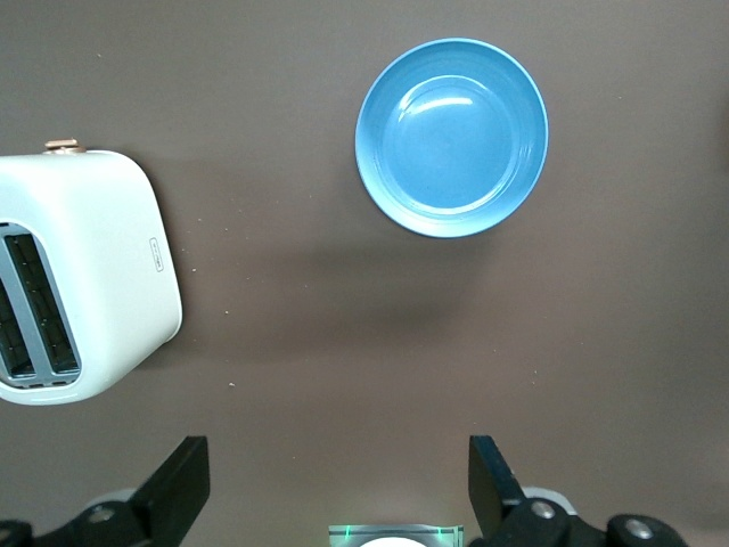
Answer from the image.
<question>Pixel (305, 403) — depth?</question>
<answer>I'd say 0.583 metres.</answer>
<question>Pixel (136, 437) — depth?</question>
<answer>I'd say 0.609 metres.</answer>
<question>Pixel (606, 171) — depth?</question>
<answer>I'd say 0.482 metres.</answer>
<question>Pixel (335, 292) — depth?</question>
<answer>I'd say 0.535 metres.</answer>
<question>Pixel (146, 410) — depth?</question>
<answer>I'd say 0.595 metres.</answer>
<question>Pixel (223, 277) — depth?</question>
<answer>I'd say 0.535 metres.</answer>
